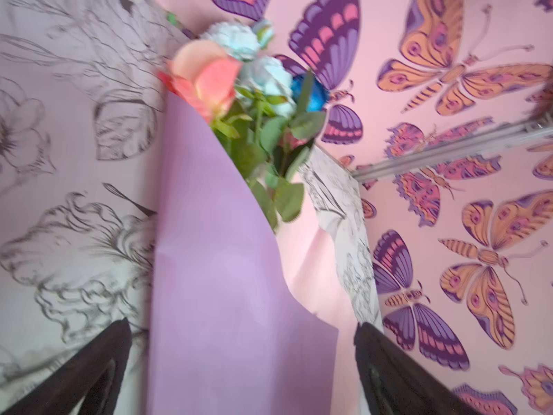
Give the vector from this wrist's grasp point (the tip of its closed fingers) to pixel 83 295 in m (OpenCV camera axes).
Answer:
(-0.101, 0.001, 0.032)

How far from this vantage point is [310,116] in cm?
28.5

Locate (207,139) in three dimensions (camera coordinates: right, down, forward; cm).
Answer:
(-6.1, -5.6, 19.6)

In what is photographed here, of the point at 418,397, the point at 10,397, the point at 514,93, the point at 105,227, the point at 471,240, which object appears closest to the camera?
the point at 418,397

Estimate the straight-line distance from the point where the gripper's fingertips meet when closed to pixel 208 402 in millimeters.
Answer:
137

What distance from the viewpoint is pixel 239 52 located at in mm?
240

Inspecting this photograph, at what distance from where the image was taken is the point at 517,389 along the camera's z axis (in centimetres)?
57.9

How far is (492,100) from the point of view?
52.9 centimetres

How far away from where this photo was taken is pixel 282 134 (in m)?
0.291

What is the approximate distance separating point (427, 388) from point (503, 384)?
74.7cm

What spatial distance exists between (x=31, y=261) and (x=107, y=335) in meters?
0.081

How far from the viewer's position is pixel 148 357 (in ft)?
0.497

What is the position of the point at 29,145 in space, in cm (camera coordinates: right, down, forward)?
(-14.4, -3.4, 11.4)

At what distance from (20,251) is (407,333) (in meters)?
0.806

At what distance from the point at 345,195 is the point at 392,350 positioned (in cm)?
56.2

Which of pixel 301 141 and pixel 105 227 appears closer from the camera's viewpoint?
pixel 105 227

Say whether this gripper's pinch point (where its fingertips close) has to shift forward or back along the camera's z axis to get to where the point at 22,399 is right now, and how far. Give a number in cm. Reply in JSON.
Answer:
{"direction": "back", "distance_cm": 4.3}

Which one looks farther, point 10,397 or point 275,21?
point 275,21

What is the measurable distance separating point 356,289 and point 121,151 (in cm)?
52.4

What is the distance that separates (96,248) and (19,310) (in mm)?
45

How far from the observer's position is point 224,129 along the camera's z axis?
219mm

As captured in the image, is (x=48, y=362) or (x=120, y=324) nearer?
(x=120, y=324)

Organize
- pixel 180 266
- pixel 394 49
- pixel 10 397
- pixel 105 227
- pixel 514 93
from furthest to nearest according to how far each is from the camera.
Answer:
pixel 514 93, pixel 394 49, pixel 180 266, pixel 105 227, pixel 10 397

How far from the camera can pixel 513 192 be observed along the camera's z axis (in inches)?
24.69

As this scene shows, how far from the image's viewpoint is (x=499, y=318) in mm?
608

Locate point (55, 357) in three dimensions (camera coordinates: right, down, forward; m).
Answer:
(-0.120, 0.077, 0.111)

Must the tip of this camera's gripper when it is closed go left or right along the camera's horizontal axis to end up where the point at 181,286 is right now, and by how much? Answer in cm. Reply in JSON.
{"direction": "left", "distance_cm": 6.1}
